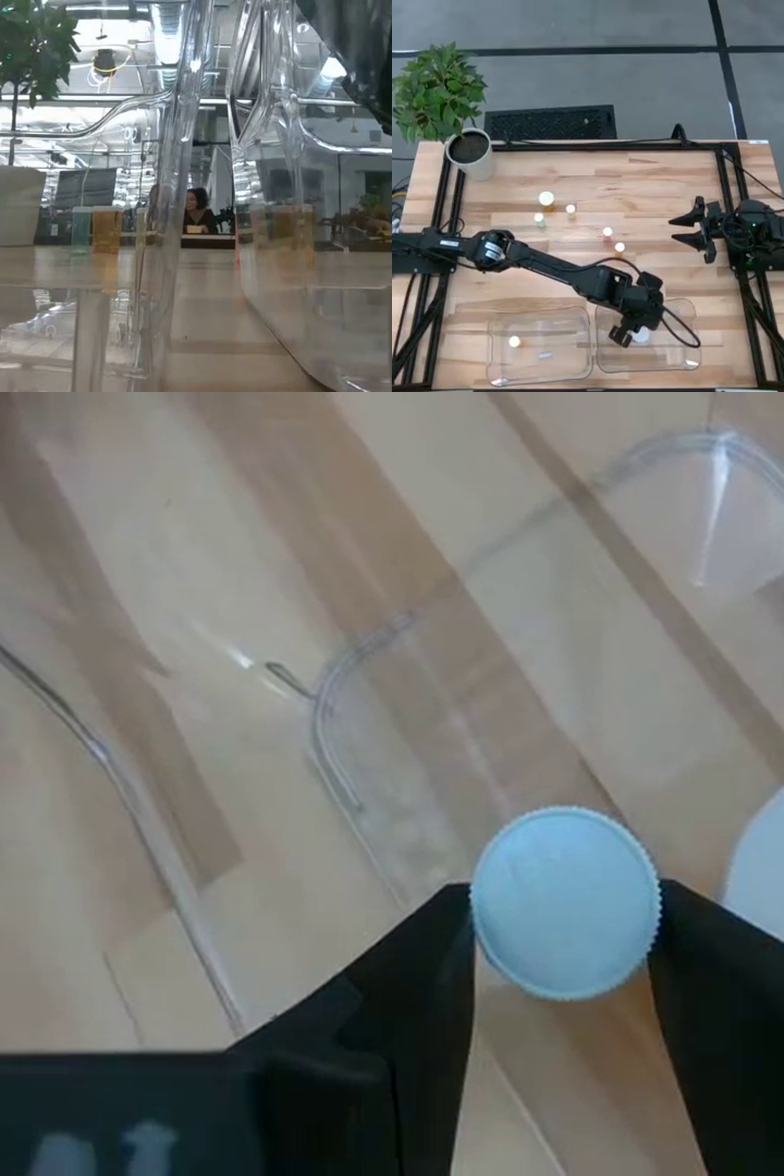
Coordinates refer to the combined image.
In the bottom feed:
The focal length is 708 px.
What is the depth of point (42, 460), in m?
0.23
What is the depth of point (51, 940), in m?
0.18
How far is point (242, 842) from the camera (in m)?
0.18
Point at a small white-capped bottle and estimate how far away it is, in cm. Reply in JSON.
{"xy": [565, 900], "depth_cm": 9.2}
